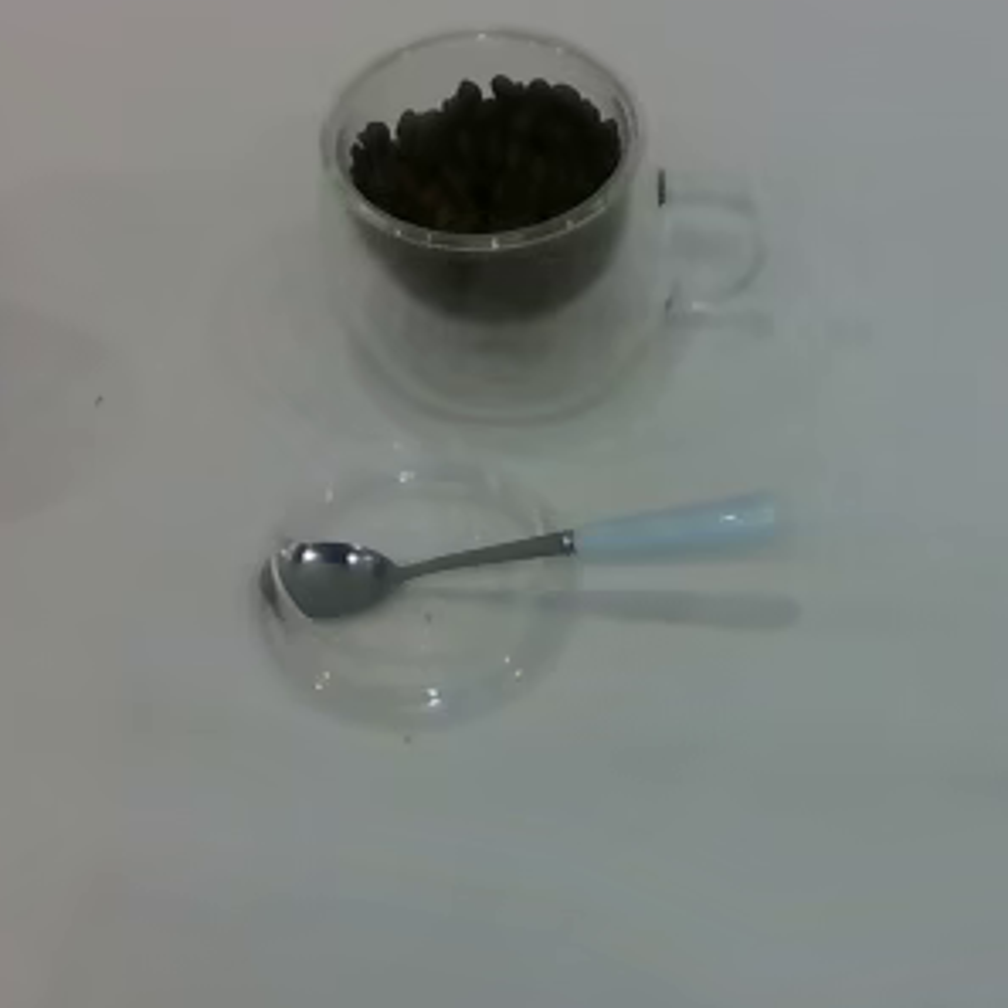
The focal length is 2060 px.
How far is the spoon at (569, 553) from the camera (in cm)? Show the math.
True span ≈ 14.1 cm
Edges: (279, 584), (775, 532)
Apparent span = √((775 - 279)² + (584 - 532)²) = 499 px
Depth = focal length × true span / apparent span = 2060 × 14.1 / 499 = 58.2 cm
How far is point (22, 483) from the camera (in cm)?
60.1
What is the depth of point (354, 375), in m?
0.62
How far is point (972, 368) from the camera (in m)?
0.63
